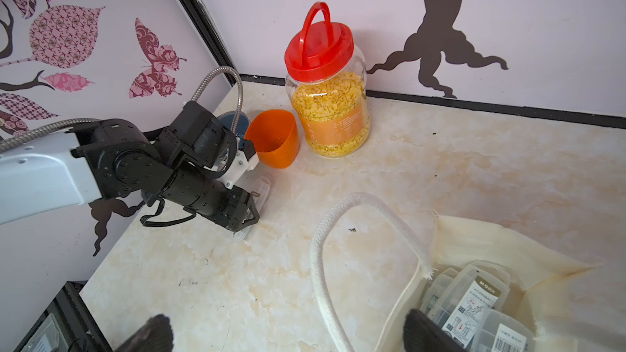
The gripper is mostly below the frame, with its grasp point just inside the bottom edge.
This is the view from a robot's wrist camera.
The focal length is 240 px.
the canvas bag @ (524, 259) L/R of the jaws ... right
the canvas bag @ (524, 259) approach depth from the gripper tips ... 0.122 m
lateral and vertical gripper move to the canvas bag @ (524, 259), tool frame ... right: 0.232 m, down: 0.073 m
